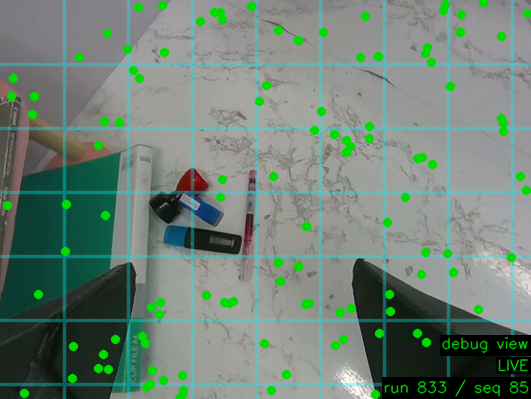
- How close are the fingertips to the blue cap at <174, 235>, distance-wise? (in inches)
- around 14.2 inches
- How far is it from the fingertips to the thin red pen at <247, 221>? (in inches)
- around 12.8 inches
